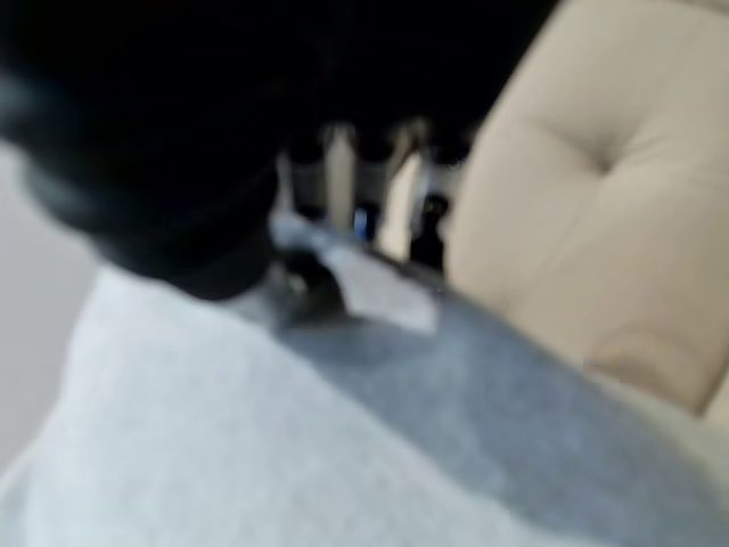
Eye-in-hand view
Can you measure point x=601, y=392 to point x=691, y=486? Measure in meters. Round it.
about 0.03 m
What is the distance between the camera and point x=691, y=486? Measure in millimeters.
about 87 mm
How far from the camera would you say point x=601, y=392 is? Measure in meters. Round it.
about 0.10 m
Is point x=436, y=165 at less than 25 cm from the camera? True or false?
true
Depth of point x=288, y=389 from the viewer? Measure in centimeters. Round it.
about 10 cm
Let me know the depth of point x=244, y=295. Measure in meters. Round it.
about 0.08 m
